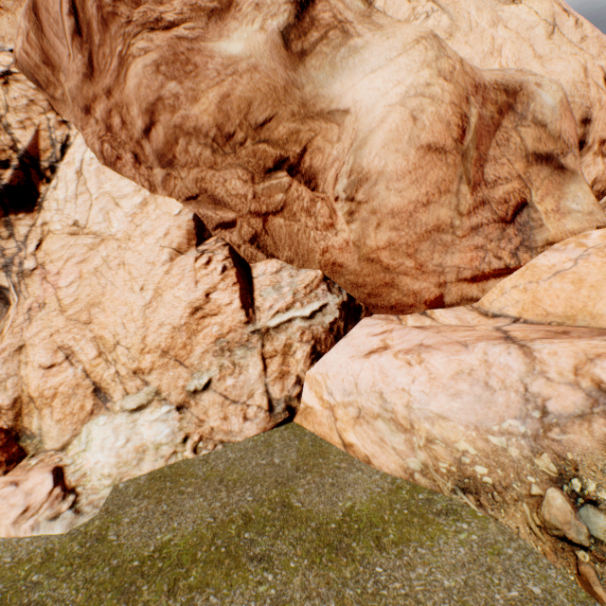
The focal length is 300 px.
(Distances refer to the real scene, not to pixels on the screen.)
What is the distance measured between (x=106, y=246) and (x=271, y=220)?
508cm

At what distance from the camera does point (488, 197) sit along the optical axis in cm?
779

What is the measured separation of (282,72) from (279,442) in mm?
9378

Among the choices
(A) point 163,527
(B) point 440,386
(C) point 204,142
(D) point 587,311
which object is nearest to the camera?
(A) point 163,527

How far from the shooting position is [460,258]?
8.23 m

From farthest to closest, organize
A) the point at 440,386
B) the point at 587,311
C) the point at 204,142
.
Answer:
1. the point at 204,142
2. the point at 587,311
3. the point at 440,386

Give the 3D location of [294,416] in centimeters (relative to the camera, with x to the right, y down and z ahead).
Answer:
(-20, 283, 757)

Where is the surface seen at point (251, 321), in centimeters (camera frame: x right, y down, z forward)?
(-132, 47, 778)

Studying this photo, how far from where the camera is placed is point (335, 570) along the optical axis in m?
4.34

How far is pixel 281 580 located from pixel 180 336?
522 cm

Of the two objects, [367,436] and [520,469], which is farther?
[367,436]

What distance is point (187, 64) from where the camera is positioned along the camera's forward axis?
8.30 metres

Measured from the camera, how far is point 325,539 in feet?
15.6

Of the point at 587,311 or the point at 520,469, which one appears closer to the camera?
the point at 520,469

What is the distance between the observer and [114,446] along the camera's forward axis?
6.41 m

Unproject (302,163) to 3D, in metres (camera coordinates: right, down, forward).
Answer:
(-0.01, -3.73, 8.09)

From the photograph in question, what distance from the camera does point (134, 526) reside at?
5.01 metres

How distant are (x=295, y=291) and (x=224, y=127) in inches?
193

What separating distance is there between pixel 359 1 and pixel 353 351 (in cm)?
938

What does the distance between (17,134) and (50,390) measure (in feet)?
27.9

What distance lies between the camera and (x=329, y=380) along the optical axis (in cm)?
714

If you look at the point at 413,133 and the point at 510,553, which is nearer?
the point at 510,553

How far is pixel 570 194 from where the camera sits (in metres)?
8.89
